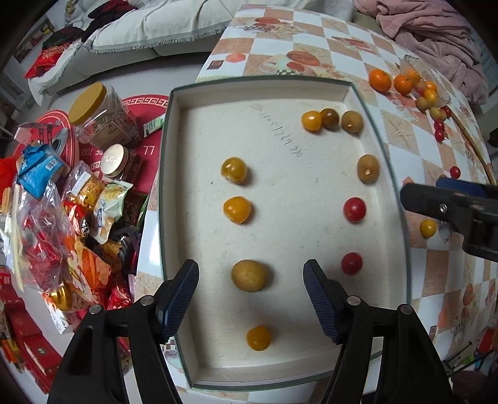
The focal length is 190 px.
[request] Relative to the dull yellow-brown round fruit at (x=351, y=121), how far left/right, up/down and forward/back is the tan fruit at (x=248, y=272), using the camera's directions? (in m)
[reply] 0.110 m left / 0.142 m down / 0.031 m back
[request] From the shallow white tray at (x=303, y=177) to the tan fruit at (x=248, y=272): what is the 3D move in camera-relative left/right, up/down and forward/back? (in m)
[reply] 0.052 m left / 0.078 m down / 0.038 m back
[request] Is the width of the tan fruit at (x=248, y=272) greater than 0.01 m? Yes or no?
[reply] yes
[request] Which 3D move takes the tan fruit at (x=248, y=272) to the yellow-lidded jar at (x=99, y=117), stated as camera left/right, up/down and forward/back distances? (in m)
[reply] 0.305 m left / 0.238 m up / 0.124 m forward
